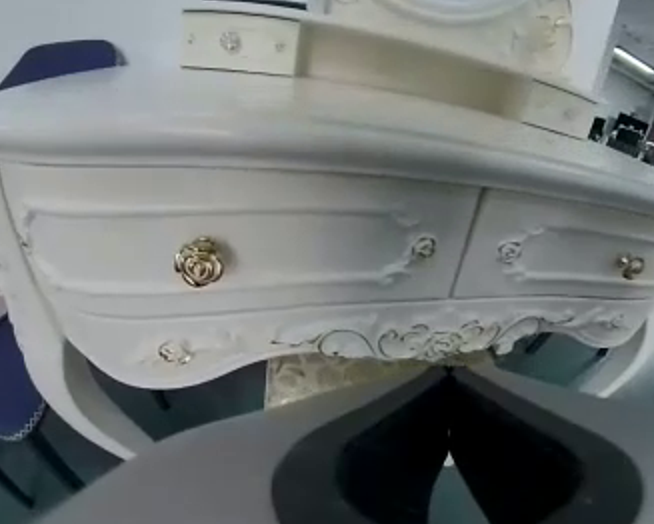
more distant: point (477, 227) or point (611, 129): Point (611, 129).
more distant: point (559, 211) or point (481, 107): Point (481, 107).
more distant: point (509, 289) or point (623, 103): Point (623, 103).
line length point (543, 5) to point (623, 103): 4758 mm.
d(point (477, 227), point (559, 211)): 77 mm.
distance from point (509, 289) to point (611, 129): 5473 mm.
